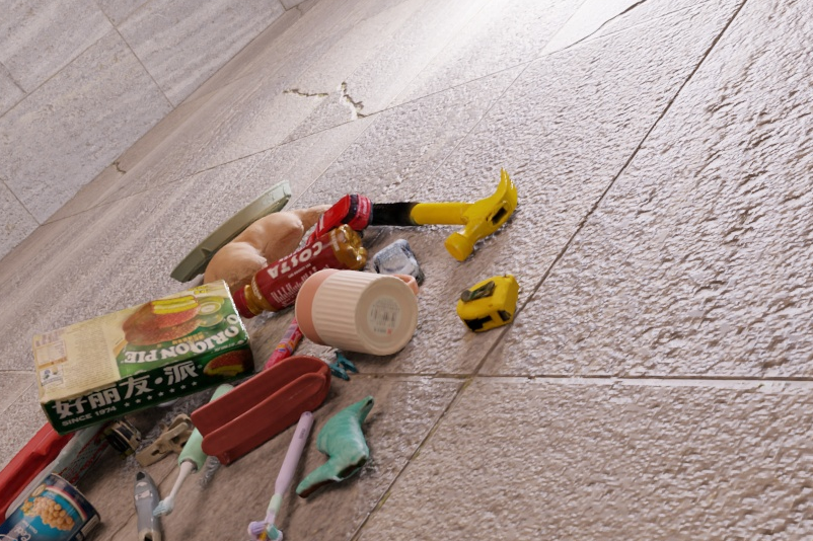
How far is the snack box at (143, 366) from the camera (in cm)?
107.3
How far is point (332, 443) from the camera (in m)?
0.790
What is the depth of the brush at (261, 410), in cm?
91.6
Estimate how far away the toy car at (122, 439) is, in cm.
107.3
